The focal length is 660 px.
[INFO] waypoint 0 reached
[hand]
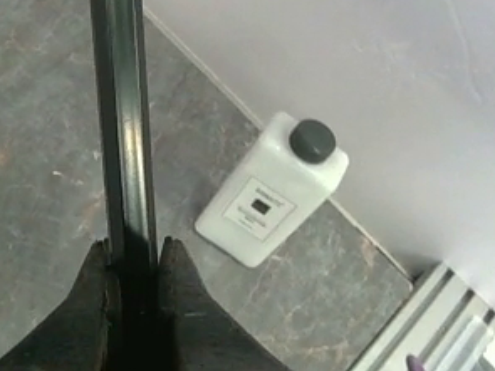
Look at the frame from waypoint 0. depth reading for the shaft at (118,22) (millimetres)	94
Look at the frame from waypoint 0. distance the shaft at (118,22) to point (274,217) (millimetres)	494
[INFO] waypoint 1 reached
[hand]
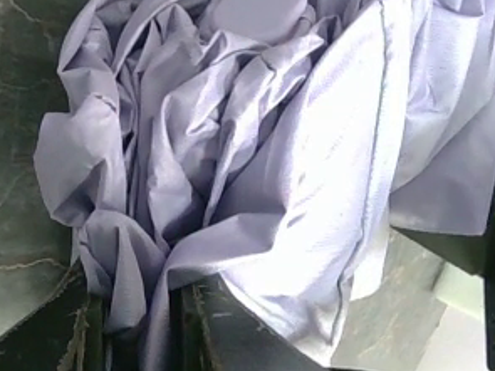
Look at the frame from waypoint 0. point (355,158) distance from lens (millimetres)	759
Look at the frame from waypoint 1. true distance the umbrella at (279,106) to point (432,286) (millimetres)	567
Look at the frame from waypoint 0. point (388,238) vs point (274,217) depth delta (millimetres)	178
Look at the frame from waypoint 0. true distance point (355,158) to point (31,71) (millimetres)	368
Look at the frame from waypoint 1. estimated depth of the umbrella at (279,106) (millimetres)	128
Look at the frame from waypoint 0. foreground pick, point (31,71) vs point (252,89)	point (31,71)
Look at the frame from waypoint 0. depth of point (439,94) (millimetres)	661
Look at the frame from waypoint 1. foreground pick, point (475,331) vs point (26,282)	point (26,282)
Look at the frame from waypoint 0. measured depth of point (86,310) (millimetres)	101
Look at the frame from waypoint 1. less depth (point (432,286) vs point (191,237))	point (191,237)
